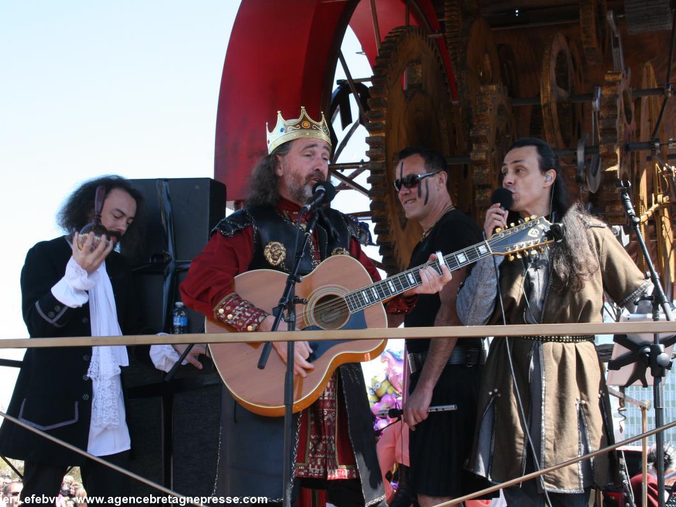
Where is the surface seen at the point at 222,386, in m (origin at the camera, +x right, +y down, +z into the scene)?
(-0.45, 0.52, 3.66)

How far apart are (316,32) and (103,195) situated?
2.31 metres

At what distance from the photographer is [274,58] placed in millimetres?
5932

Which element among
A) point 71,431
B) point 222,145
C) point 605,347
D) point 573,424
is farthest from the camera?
point 222,145

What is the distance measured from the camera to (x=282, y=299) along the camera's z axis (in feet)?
10.1

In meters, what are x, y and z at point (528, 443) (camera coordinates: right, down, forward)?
(0.63, 0.63, 3.09)

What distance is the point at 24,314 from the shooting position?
3.74 m

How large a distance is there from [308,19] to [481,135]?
1737 mm

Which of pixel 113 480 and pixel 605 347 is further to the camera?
pixel 605 347

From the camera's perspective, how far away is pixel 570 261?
3.22m

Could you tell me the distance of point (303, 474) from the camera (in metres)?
3.30

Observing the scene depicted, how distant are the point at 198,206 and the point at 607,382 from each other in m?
2.22

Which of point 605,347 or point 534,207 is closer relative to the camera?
point 534,207

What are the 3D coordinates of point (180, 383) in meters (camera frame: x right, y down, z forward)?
(-0.74, 0.62, 4.45)

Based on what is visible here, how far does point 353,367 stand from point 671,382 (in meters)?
1.67

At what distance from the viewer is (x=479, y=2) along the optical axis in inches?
237

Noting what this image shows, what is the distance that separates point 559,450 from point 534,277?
625 millimetres

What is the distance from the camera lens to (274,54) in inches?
234

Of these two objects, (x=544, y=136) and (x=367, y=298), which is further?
(x=544, y=136)

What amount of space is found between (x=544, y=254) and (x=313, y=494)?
4.27ft

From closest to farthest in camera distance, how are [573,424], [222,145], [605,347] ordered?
[573,424], [605,347], [222,145]

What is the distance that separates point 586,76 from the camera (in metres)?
6.31

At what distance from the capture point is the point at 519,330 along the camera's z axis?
2672 mm
